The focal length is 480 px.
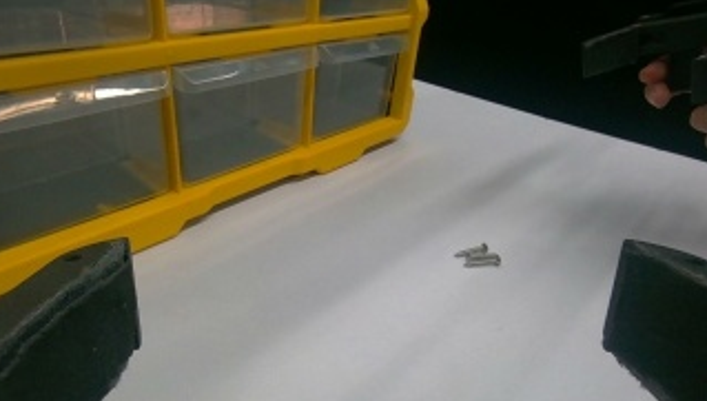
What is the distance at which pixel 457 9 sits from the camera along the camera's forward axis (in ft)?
2.111

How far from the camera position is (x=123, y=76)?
0.819ft

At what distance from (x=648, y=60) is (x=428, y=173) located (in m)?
0.179

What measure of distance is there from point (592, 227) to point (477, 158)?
0.418 ft

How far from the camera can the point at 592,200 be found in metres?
0.417

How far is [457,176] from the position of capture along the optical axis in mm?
430

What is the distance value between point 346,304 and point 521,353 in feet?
0.317

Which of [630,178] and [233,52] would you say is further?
[630,178]

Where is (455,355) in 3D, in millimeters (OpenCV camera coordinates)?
(52, 80, 248)

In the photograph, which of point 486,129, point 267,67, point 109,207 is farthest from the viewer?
point 486,129

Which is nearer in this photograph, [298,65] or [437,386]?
[437,386]

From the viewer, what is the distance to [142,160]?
0.286 meters

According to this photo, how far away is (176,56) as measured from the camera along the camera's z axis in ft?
0.882

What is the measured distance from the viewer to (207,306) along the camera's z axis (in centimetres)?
25.8

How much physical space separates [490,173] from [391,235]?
14.8 cm

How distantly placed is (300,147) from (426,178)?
0.113 m

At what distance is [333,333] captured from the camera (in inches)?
9.89

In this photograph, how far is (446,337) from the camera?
258 millimetres

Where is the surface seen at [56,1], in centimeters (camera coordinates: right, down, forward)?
(-13.8, -9.3, 21.9)

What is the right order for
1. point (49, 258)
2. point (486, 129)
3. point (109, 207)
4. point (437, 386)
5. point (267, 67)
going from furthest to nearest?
point (486, 129) > point (267, 67) > point (109, 207) > point (49, 258) > point (437, 386)

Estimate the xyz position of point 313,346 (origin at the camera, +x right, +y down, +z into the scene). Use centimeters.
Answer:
(-2.1, 7.5, 24.2)

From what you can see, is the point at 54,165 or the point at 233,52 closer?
the point at 54,165

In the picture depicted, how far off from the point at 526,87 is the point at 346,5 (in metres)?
0.329
